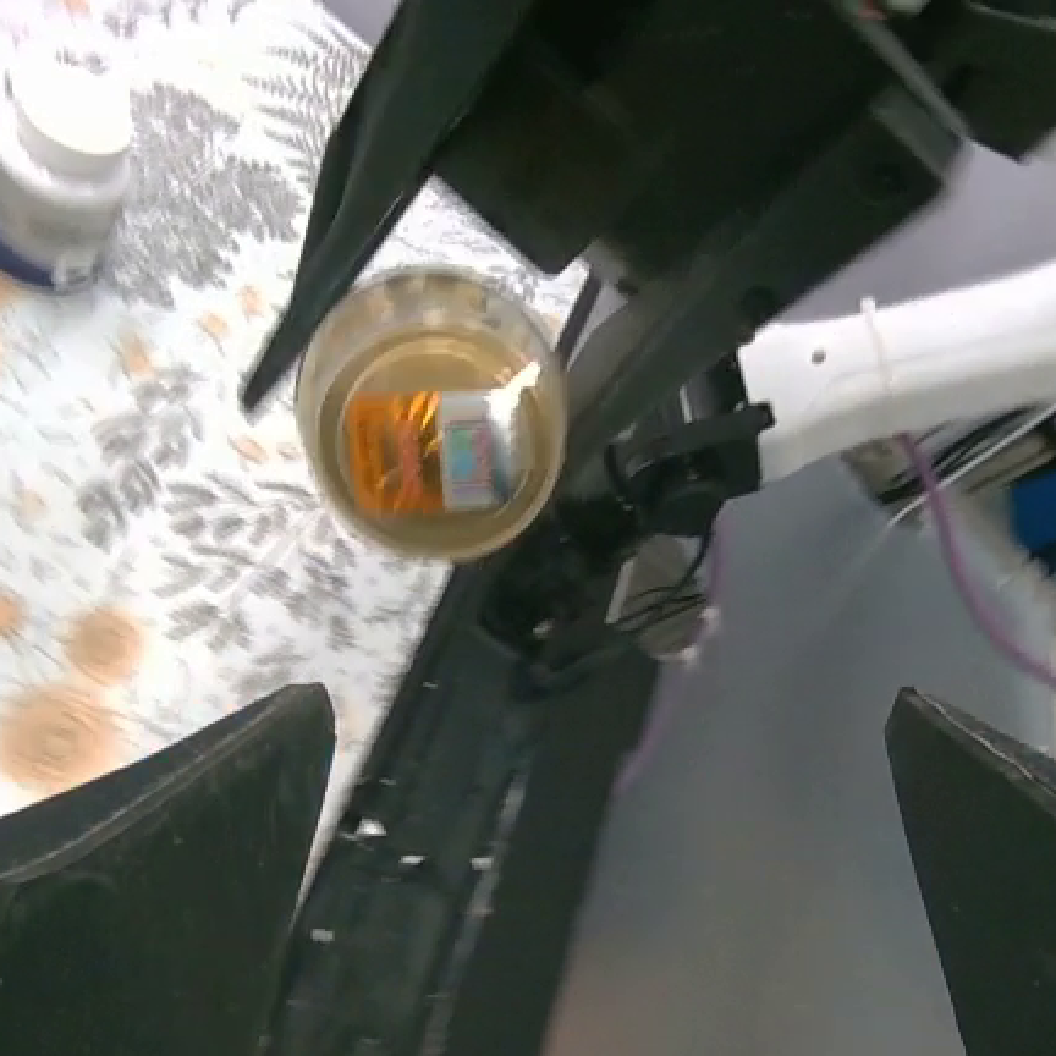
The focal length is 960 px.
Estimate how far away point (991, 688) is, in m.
0.81
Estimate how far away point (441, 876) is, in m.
0.43
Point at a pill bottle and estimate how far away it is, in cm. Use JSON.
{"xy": [59, 135], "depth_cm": 35.3}
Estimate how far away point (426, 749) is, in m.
0.45
